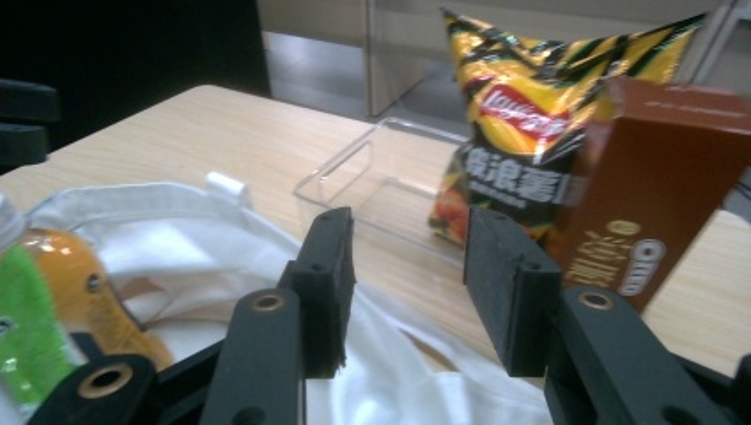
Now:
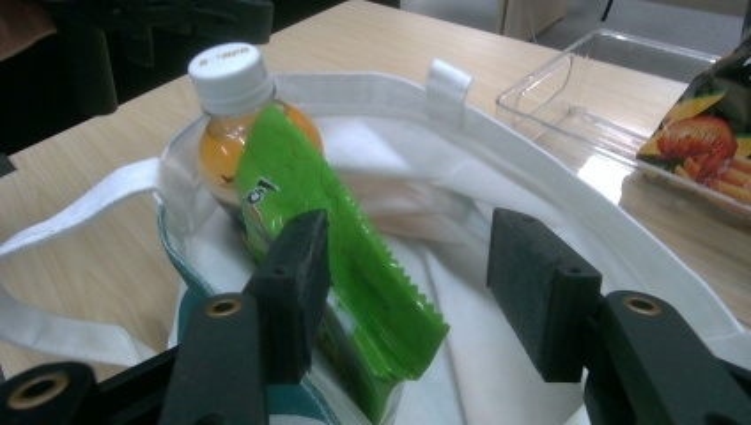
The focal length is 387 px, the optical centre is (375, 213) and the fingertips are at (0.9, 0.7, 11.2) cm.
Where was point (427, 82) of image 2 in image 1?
[210, 191]
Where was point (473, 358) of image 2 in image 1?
out of view
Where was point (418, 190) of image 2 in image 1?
[231, 279]
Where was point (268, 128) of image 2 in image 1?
[10, 270]
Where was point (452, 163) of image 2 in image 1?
[255, 253]
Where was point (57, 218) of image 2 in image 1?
out of view
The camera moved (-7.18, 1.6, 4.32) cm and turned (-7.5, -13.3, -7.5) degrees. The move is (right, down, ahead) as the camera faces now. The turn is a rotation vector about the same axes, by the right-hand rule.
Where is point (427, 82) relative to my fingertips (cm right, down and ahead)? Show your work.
Match in image 1: (210, 191)
Lens distortion: small
Without the rotation = (210, 191) rotated by (7.5, 13.3, 7.5) degrees = (313, 128)
Disparity in x = 313 - 427 = -114 px
Pixels from centre = 313 - 375 = -62 px
Depth = (focal length · move right - pixels from centre · move ahead) / disparity = (387 · (-7.18) - (-62) · 4.32) / (-114) = (-2778.66 - (-267.84)) / (-114) = -2510.82 / (-114) = 22.0 cm
Right of the camera = (x - centre x) · depth / focal length = (427 - 375) · 22.0 / 387 = 3.0 cm
Down from the camera = (y - centre y) · depth / focal length = (82 - 213) · 22.0 / 387 = -7.4 cm
Offset = (right, down, depth) - fingertips = (3.0, -7.4, 22.0) - (0.9, 0.7, 11.2) = (2.1, -8.1, 10.8) cm
Is that point where the fingertips would close? no
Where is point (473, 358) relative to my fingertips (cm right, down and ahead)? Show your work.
Match in image 1: out of view, so can't triangulate
Estimated depth ≈ 22.5 cm
Right of the camera = (x - centre x) · depth / focal length = (473 - 375) · 22.5 / 387 = 5.7 cm
Down from the camera = (y - centre y) · depth / focal length = (358 - 213) · 22.5 / 387 = 8.4 cm
Offset = (right, down, depth) - fingertips = (5.7, 8.4, 22.5) - (0.9, 0.7, 11.2) = (4.8, 7.7, 11.3) cm
Is that point where the fingertips would close? no
